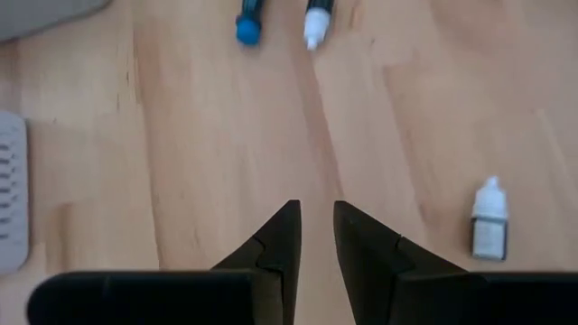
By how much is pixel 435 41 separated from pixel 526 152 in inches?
3.74

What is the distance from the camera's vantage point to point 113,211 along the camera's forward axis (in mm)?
220

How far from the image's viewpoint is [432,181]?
0.191 meters

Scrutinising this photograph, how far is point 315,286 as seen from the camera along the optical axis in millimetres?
191

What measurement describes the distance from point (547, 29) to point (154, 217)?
30.4cm

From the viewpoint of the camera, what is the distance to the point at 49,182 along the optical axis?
23.3 cm

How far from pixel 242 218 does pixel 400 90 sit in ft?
0.467

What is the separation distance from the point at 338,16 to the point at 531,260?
208 mm

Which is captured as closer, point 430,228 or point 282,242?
point 282,242

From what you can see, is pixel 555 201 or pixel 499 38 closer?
pixel 555 201

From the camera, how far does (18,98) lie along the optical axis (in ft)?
0.822

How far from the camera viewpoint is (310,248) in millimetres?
195

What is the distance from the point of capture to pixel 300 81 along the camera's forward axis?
0.215 m

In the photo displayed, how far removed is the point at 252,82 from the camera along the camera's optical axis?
0.221m

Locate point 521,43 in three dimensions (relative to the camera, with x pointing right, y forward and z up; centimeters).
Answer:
(15.7, 19.7, 8.3)

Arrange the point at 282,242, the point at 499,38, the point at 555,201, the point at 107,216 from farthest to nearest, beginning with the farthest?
1. the point at 107,216
2. the point at 499,38
3. the point at 555,201
4. the point at 282,242

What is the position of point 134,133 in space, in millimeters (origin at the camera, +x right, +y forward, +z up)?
(-124, 228, 25)

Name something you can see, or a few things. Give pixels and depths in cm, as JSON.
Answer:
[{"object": "small white bottle", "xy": [489, 221], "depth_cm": 16.8}]
